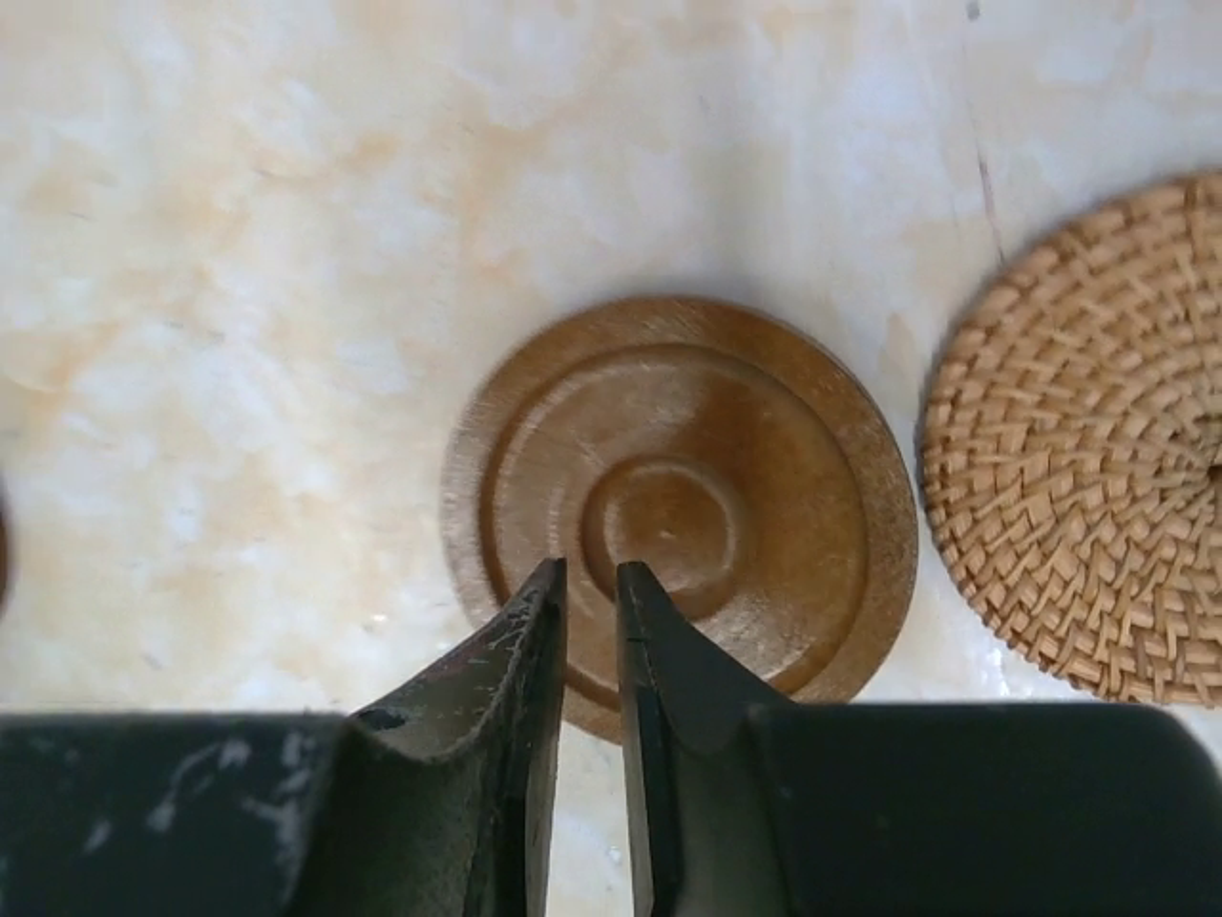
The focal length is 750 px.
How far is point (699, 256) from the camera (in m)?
0.166
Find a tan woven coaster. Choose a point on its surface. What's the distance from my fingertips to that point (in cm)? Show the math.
Where the fingertips would meet: pixel (592, 566), depth ≈ 14.9 cm
Tan woven coaster: pixel (1075, 409), depth ≈ 14.9 cm
Forward = object depth − fingertip depth = 14.9 − 14.9 = 0.0 cm
Right of the fingertips ≈ 9.7 cm
Down from the fingertips ≈ -3.1 cm
Total distance = √(forward² + right² + down²) = √(0.0² + 9.7² + (-3.1)²) = 10.2 cm
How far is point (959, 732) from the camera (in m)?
0.033
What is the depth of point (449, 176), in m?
0.177
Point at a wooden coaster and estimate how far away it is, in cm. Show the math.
Position in the image: (676, 434)
Opposite edges: (448, 551), (904, 468)
Apparent span = √((904 − 448)² + (551 − 468)²) = 463 px
Real span ≈ 11.1 cm
Distance from the camera = focal length × real span ÷ apparent span = 750 × 11.1 ÷ 463 = 18.0 cm
